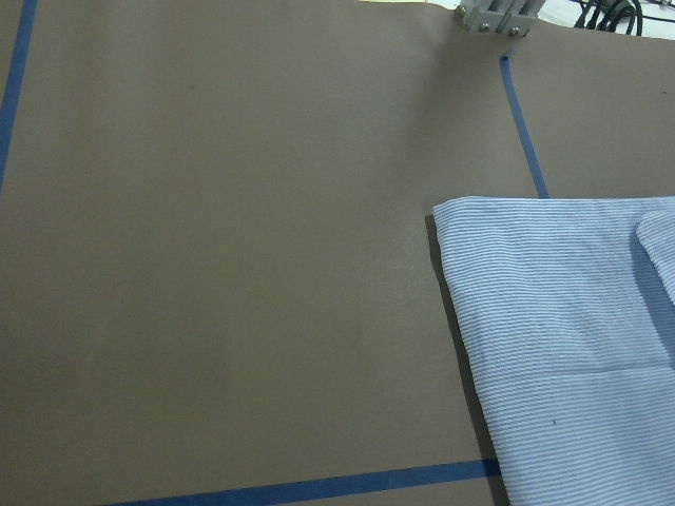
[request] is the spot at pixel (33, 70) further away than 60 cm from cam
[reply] No.
